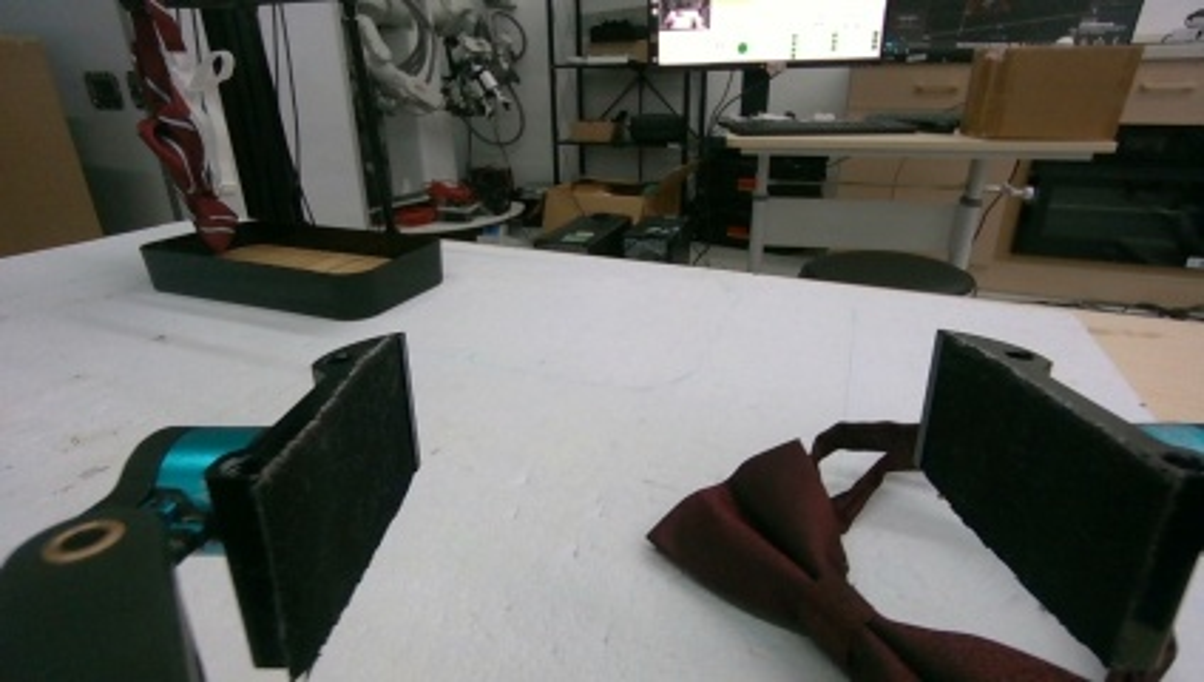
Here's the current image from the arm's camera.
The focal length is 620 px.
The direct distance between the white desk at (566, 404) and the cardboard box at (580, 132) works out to 3048 mm.
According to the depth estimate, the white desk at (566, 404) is 278 mm from the camera.
